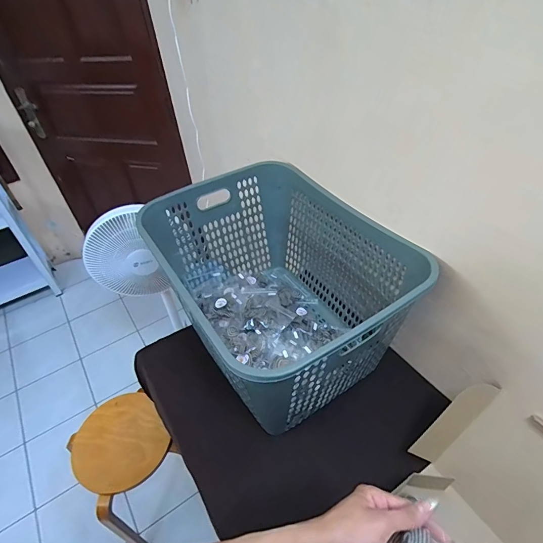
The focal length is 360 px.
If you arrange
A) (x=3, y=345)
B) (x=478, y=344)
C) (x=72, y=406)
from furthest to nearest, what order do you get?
1. (x=3, y=345)
2. (x=72, y=406)
3. (x=478, y=344)

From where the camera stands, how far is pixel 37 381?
181.2 centimetres

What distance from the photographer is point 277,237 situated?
1094 mm

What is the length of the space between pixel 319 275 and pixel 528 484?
616 mm

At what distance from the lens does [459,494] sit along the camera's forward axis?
0.678 metres

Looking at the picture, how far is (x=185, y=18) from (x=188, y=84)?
17.4 cm

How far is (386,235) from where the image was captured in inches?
30.34

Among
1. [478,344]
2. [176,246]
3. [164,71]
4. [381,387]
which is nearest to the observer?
[478,344]

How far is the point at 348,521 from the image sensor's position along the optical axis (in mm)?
372

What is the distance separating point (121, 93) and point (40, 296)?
1.387 m

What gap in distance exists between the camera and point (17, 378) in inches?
71.15

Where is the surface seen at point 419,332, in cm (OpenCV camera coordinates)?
(32.6, 13.4, 80.0)

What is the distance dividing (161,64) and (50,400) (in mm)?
1622

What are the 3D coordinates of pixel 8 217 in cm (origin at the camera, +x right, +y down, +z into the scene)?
(-141.7, -29.0, 195.3)

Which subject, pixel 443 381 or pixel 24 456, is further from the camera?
pixel 24 456

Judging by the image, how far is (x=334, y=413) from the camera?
0.843 m

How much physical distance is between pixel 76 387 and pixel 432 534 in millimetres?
1848

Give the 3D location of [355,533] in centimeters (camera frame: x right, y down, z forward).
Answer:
(8.5, 26.4, 36.5)

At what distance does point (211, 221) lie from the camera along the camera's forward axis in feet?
3.182

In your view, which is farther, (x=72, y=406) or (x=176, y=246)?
(x=72, y=406)

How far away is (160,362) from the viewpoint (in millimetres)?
972

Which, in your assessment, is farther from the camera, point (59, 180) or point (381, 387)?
point (59, 180)

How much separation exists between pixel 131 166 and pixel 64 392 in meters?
1.169
